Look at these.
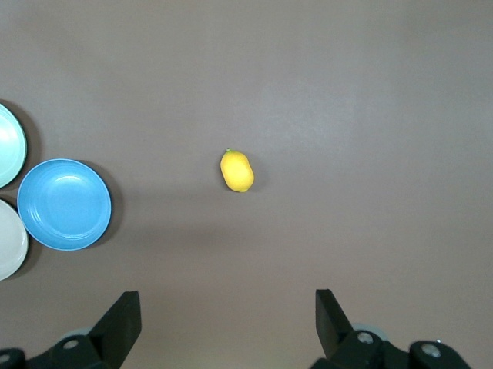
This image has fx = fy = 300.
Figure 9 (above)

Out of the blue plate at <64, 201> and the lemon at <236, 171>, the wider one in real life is the blue plate.
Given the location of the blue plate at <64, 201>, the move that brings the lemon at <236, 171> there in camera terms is 37 centimetres left, 6 centimetres down and 5 centimetres forward.
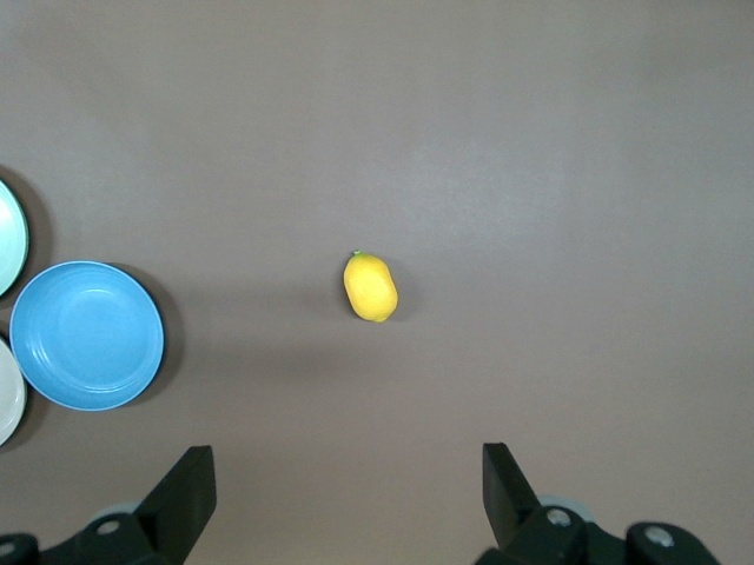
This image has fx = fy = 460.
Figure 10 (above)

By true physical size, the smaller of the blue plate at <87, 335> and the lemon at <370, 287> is the lemon.
